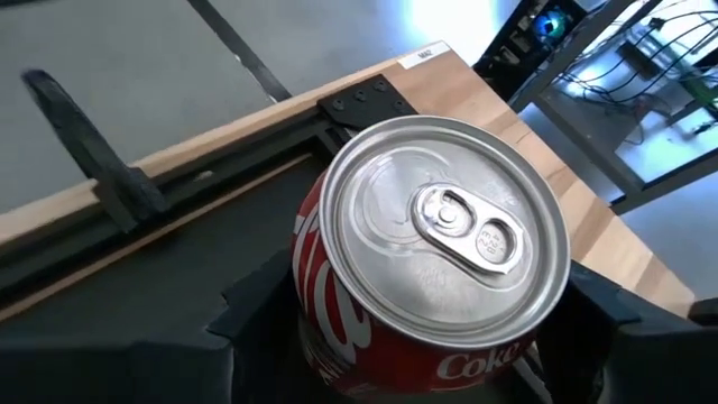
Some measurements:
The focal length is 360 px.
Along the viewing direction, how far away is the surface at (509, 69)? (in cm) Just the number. 162.5
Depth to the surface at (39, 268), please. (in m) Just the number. 0.166
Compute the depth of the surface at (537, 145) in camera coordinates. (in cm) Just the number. 32.3
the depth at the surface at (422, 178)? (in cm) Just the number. 8.1
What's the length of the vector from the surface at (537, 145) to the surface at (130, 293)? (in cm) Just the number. 32.3
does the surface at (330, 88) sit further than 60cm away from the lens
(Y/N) N
